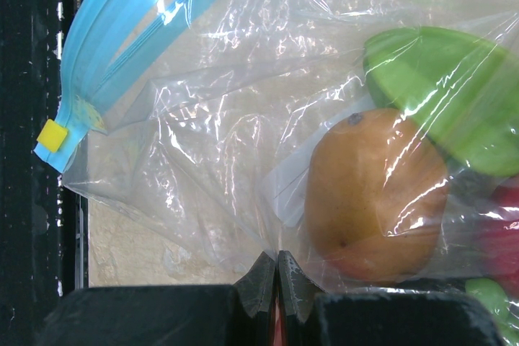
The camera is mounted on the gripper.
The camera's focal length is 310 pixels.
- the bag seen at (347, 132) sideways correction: Right 30 millimeters
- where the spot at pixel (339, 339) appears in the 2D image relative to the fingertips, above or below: Below
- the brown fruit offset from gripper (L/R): Right 40 millimeters
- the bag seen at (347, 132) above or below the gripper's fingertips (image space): Above
